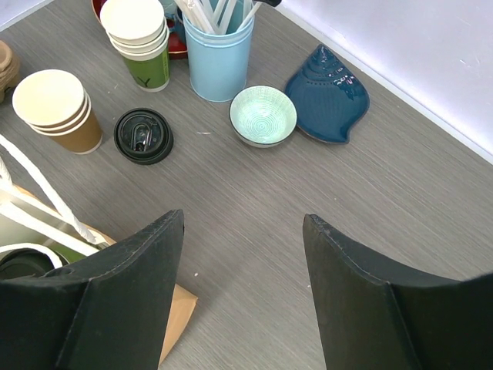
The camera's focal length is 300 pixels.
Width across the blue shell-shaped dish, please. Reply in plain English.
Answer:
Around 14.3 cm across.
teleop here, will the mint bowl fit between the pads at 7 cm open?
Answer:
No.
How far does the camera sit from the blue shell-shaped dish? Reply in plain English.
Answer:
56.2 cm or so.
